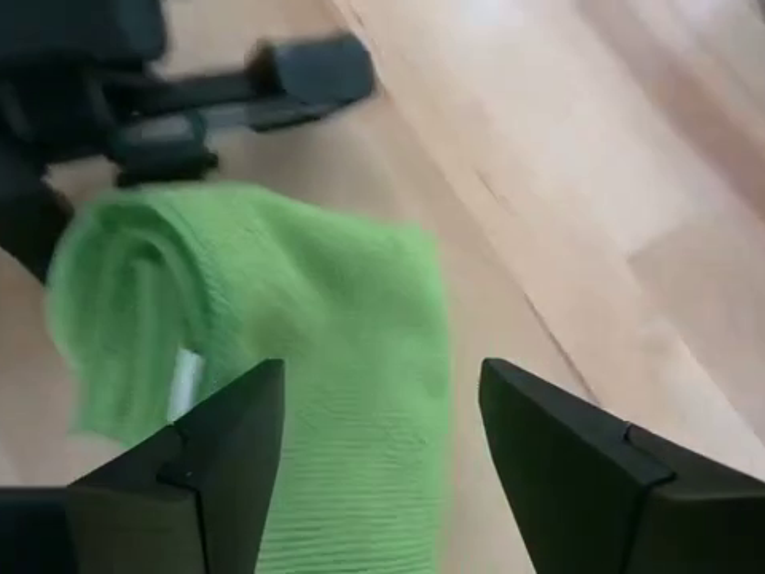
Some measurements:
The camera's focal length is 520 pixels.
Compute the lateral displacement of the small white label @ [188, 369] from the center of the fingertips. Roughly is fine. 2 in to the left
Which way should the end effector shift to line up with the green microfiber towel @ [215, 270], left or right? left
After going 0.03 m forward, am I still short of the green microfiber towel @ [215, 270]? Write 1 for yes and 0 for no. 0
